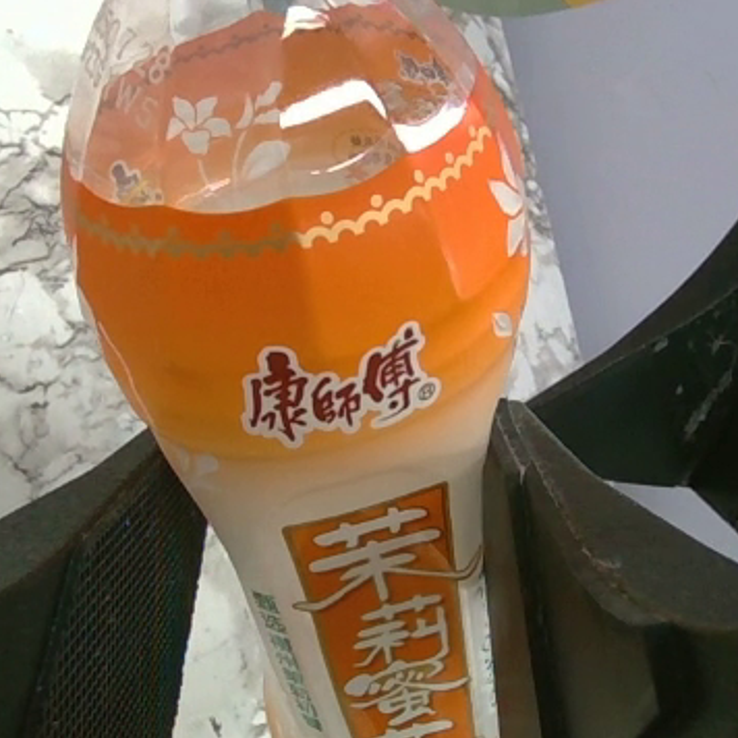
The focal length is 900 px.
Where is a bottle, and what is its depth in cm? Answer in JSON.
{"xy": [297, 195], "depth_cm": 8.7}
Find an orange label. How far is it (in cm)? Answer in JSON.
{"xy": [382, 575], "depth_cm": 12.3}
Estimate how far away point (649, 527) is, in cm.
9.1
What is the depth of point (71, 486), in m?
0.103
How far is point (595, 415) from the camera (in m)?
0.244
